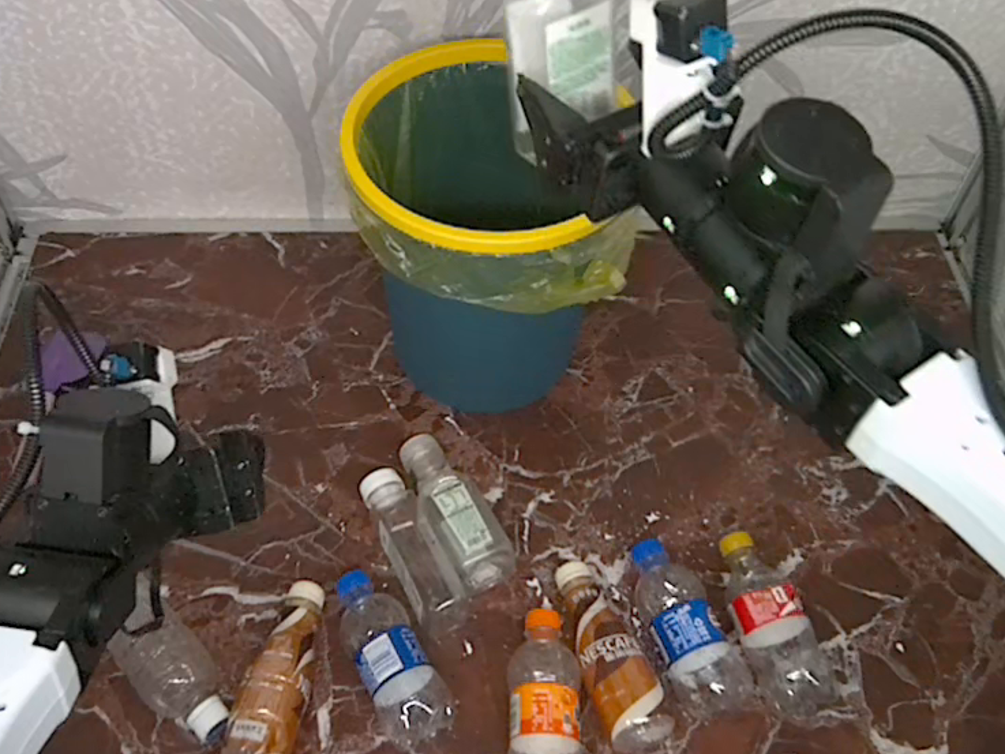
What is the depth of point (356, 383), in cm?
109.7
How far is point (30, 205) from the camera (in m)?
1.25
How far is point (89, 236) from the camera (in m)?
1.25
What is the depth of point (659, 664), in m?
0.85
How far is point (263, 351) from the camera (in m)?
1.13
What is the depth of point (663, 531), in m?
0.98
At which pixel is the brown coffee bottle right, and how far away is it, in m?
(612, 652), 0.840 m
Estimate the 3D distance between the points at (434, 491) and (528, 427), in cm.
15.8
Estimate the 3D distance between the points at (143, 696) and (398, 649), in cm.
21.8
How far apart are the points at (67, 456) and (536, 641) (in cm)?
46.0
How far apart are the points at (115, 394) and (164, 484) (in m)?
0.09
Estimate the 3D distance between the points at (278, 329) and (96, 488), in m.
0.57
